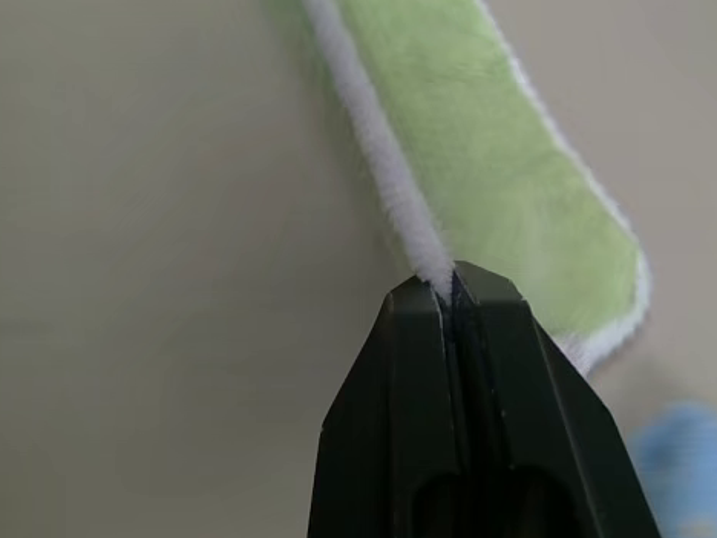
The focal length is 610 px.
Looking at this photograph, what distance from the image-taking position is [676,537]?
0.184 m

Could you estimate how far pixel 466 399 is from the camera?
6.9 cm

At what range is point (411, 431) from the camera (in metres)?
0.062

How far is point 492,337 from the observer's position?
0.229 ft

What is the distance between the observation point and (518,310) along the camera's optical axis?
75 millimetres

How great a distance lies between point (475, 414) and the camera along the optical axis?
0.066 m

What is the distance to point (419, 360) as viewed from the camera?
69mm

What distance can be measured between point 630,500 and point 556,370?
16 millimetres

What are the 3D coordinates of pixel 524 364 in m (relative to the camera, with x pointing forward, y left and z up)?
(0.067, -0.018, -0.011)

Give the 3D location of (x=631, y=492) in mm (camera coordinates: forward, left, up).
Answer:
(58, -27, -22)

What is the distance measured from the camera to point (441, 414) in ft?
0.207

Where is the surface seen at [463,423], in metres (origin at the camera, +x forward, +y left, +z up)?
(0.067, -0.012, -0.017)

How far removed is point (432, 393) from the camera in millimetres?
65
